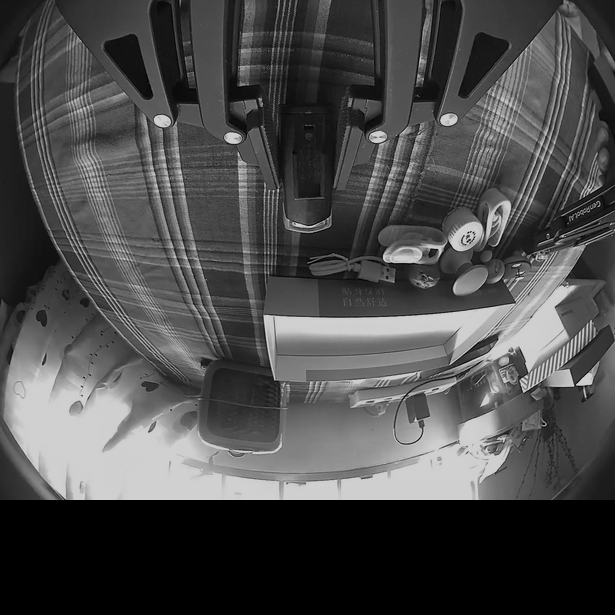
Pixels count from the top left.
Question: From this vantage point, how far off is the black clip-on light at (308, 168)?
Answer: 107 millimeters

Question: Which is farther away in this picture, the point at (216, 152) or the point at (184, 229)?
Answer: The point at (184, 229)

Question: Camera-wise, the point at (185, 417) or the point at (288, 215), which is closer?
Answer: The point at (288, 215)

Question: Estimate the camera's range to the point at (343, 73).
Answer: 93 millimeters

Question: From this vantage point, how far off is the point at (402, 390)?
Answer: 405 millimeters

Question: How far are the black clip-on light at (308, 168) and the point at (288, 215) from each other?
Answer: 28 millimeters

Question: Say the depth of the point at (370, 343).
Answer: 252 millimeters

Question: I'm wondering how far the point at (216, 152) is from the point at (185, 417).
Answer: 550 millimeters

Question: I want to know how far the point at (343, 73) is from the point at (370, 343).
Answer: 261 millimeters

